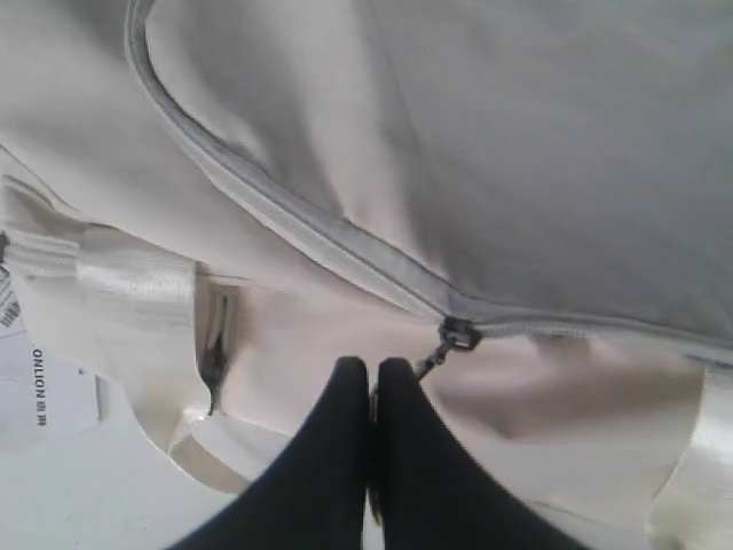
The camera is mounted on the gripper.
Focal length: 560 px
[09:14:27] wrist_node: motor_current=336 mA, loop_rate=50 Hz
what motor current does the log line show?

the motor current is 336 mA.

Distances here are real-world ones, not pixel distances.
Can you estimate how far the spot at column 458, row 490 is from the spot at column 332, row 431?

0.023 metres

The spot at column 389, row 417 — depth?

0.092 metres

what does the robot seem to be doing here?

pulling a bag's zipper

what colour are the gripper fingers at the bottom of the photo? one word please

black

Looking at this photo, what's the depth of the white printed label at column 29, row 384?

0.349 metres

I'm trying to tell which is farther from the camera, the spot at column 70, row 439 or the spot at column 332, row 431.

the spot at column 70, row 439

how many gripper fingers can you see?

two fingers

